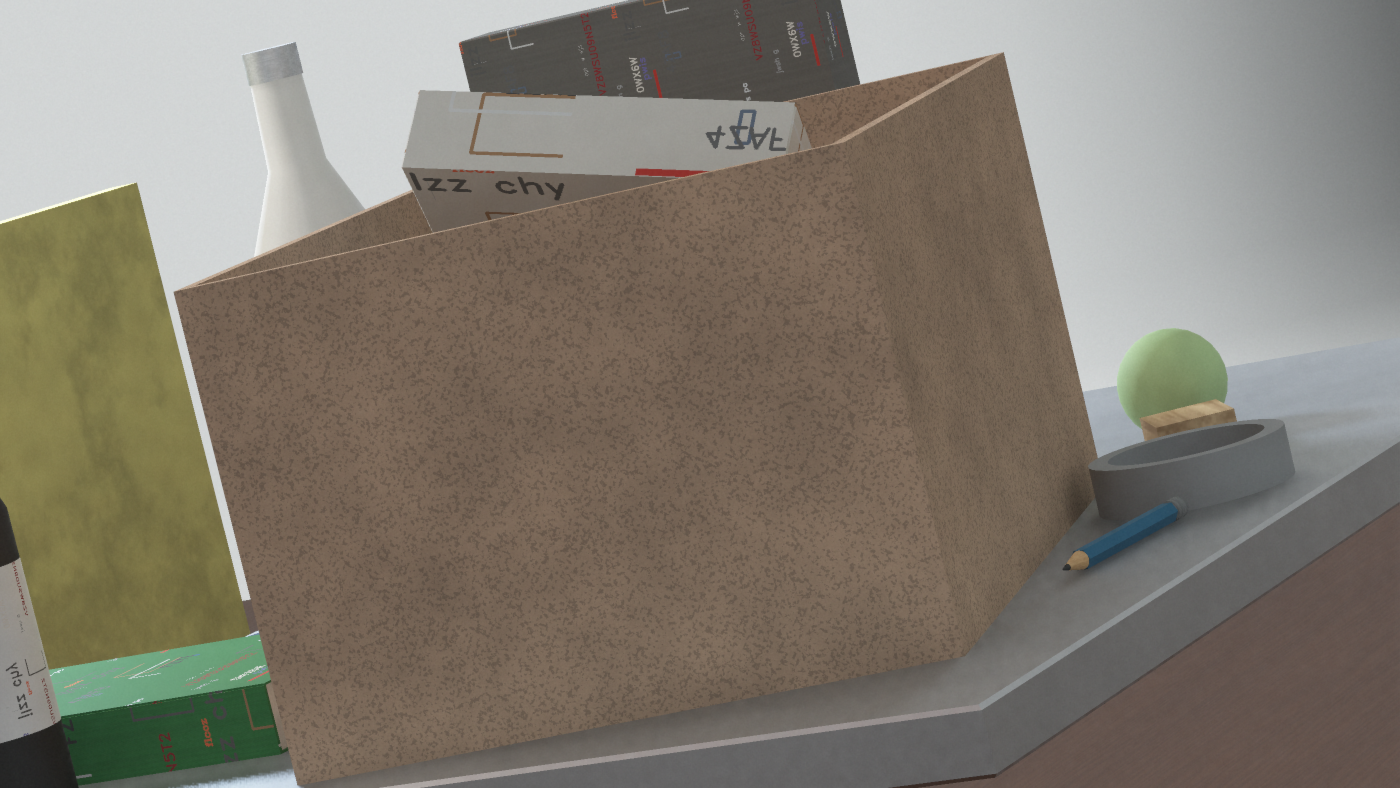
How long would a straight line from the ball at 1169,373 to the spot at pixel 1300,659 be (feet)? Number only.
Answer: 9.4
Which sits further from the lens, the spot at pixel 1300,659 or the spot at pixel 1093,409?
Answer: spot at pixel 1300,659
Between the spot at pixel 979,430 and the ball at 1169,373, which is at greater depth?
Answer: ball at 1169,373
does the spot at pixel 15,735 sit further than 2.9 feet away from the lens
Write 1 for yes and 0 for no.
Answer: 1
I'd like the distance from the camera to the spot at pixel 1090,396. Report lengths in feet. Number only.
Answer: 9.2
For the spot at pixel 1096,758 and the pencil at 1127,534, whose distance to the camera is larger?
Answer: spot at pixel 1096,758
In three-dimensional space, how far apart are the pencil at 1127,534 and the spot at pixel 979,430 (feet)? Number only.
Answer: 0.3
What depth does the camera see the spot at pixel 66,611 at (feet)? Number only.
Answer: 9.8
